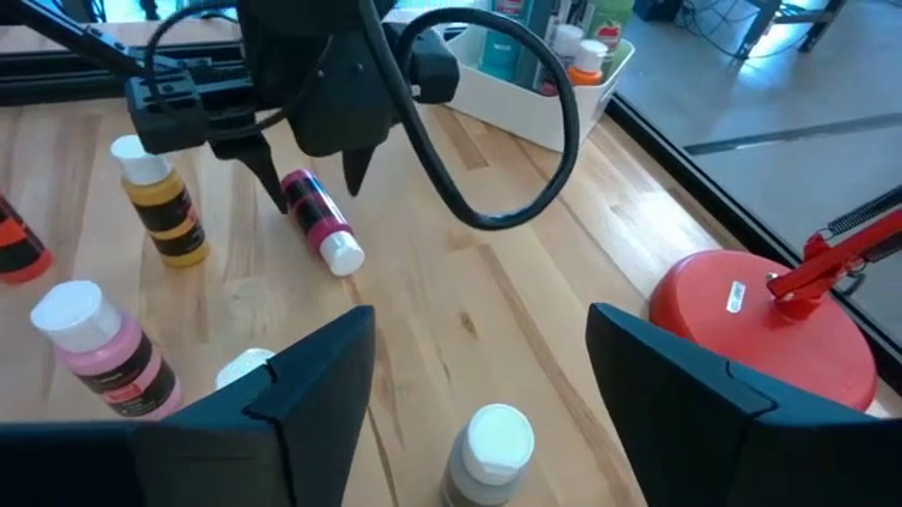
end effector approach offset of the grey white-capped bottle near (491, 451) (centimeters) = 4
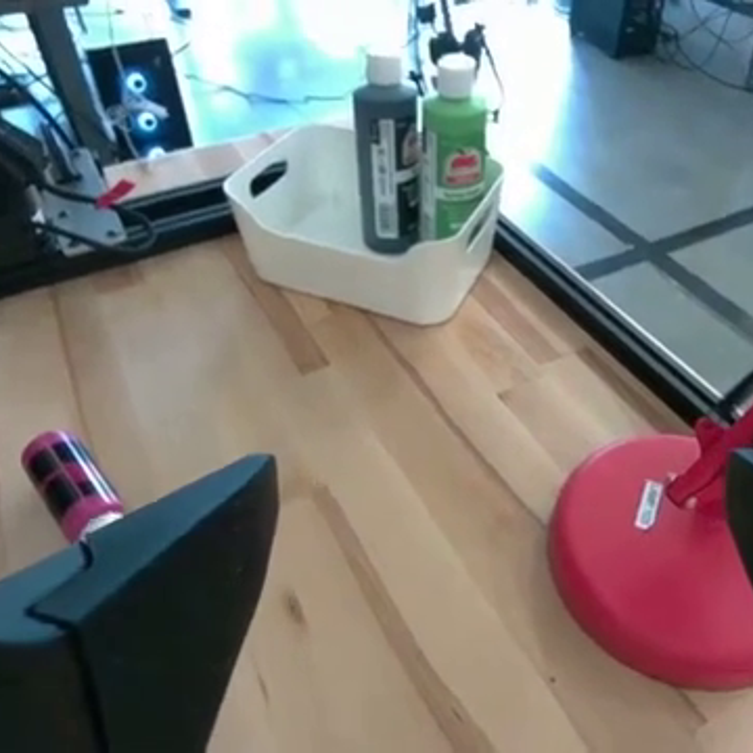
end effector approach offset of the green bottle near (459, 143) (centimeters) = 43
